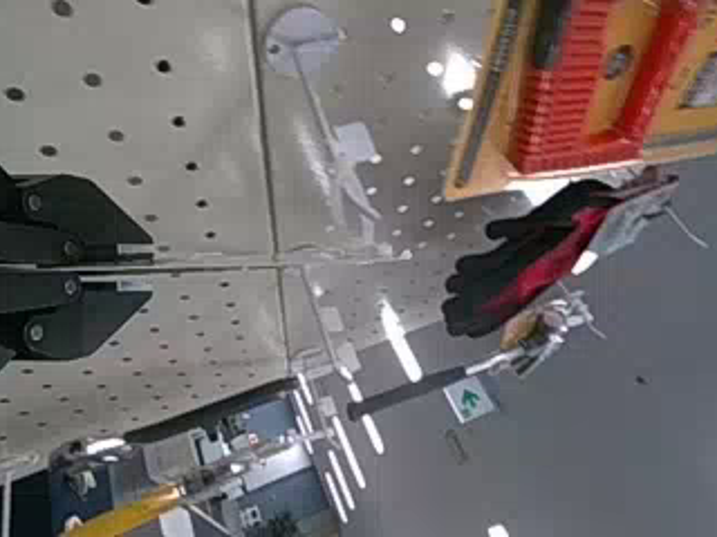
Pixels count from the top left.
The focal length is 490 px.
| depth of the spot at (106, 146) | 0.22 m |
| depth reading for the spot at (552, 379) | 2.20 m |
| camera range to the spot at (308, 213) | 0.32 m |
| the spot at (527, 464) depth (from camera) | 2.45 m |
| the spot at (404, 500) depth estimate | 3.84 m |
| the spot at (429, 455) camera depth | 3.41 m |
